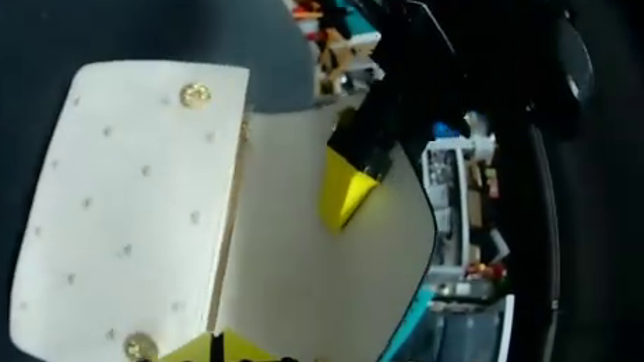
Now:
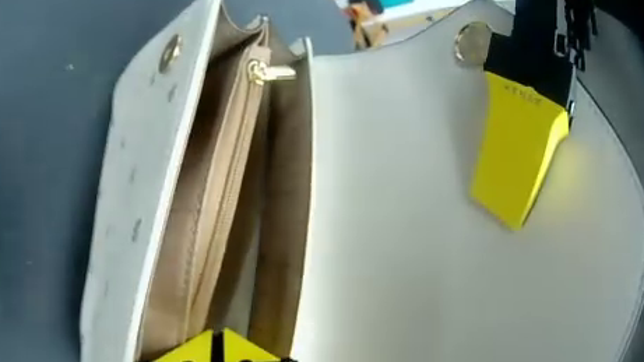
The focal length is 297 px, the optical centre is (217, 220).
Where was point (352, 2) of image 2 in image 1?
[323, 26]
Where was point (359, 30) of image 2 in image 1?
[327, 51]
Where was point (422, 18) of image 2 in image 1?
hidden
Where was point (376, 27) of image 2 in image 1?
[344, 49]
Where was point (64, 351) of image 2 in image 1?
hidden
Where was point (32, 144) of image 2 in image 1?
[45, 145]
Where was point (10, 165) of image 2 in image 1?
[27, 159]
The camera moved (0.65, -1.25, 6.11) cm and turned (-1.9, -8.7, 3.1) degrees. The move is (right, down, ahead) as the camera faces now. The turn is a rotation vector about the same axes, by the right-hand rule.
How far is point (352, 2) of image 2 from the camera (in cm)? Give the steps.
Same point in image 1: (323, 26)
Lens distortion: too large to triangulate
Depth by eye ≈ 96.9 cm
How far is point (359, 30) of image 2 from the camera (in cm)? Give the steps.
Same point in image 1: (327, 51)
Lens distortion: too large to triangulate
Depth by eye ≈ 254.6 cm
